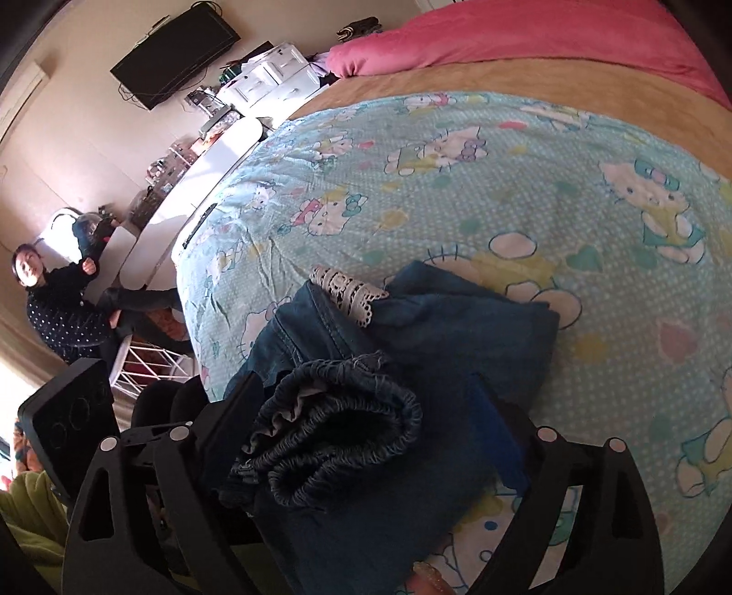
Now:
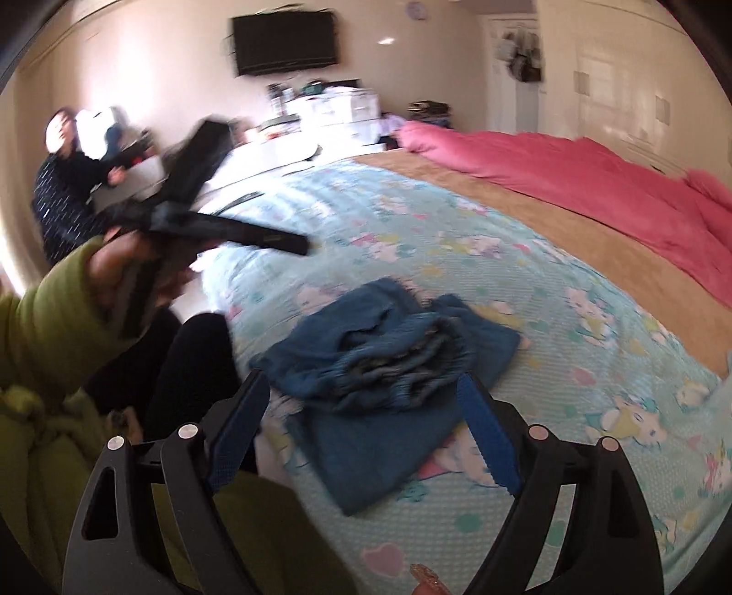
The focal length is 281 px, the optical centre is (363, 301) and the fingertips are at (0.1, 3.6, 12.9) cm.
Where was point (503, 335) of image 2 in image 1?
[515, 326]
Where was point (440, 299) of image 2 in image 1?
[398, 279]
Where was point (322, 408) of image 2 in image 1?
[281, 508]
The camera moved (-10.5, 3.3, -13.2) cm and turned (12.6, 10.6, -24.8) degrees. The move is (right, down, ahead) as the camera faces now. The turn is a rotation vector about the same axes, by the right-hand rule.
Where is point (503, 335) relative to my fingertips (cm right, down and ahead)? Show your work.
Match in image 1: (515, 326)
Lens distortion: large, but it mostly cancels out here
Without the rotation = (515, 326) rotated by (-12.6, -10.6, 24.8) degrees = (425, 436)
Disparity in y = 436 − 335 = 101 px
Pixels from centre = 436 − 301 = 135 px
Depth = (focal length × move down − pixels from centre × move ahead) ÷ disparity = (281 × 3.3 − 135 × (-13.2)) ÷ 101 = (927.3 − (-1782)) ÷ 101 = 2709.3 ÷ 101 = 26.8 cm
Right of the camera ≈ 14.7 cm
Down from the camera ≈ 3.6 cm
From the fingertips = (right, down, depth) − fingertips = (14.7, 3.6, 26.8) − (0.1, 3.6, 12.9) = (14.6, 0.0, 13.9) cm
If I closed now, would that point be between the fingertips? no
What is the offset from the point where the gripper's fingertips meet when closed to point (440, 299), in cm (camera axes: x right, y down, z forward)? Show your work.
Match in image 1: (398, 279)
Lens distortion: small
Without the rotation = (398, 279) rotated by (-12.6, -10.6, 24.8) degrees = (340, 345)
Disparity in x = 340 − 440 = -100 px
Pixels from centre = 340 − 363 = -23 px
Depth = (focal length × move right − pixels from centre × move ahead) ÷ disparity = (281 × (-10.5) − (-23) × (-13.2)) ÷ (-100) = (-2950.5 − 303.6) ÷ (-100) = -3254.1 ÷ (-100) = 32.5 cm
Right of the camera ≈ 9.1 cm
Down from the camera ≈ -0.3 cm
From the fingertips = (right, down, depth) − fingertips = (9.1, -0.3, 32.5) − (0.1, 3.6, 12.9) = (9.0, -3.9, 19.6) cm
If I closed now, would that point be between the fingertips? no
